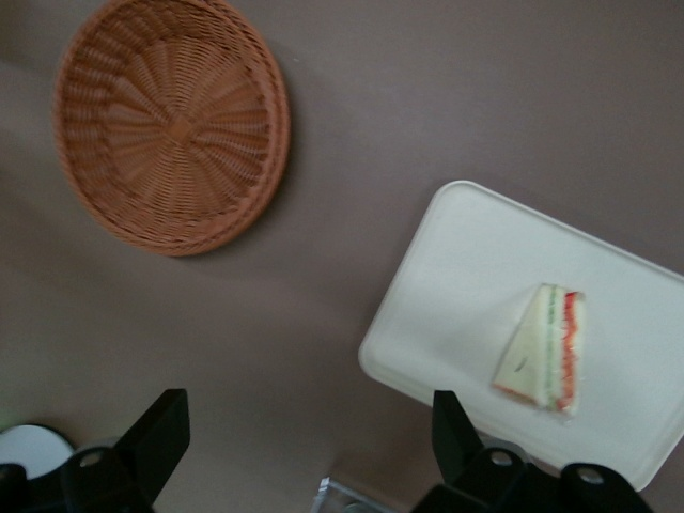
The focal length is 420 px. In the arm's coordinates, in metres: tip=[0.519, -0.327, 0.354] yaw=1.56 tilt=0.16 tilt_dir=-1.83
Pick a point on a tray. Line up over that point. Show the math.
Tray: at (460, 268)
Spot straight below the gripper: (378, 268)
Offset right in the picture ≈ 0.096 m
Offset up in the picture ≈ 0.001 m
Picture right, in the arm's axes = (cos(yaw), sin(yaw)) = (cos(1.56), sin(1.56)) = (0.011, 1.000)
Picture up, in the arm's axes = (-sin(yaw), cos(yaw)) = (-1.000, 0.011)
Move = offset right * picture right + offset up * picture up = 0.096 * (0.011, 1.000) + 0.001 * (-1.000, 0.011) = (0.000, 0.096) m
New position = tip + move = (0.519, -0.327) + (0.000, 0.096) = (0.519, -0.231) m
Length of the move = sqrt(0.000^2 + 0.096^2) = 0.096 m
Lined up before moving (within 0.02 m)? 0.096 >= 0.02, so no
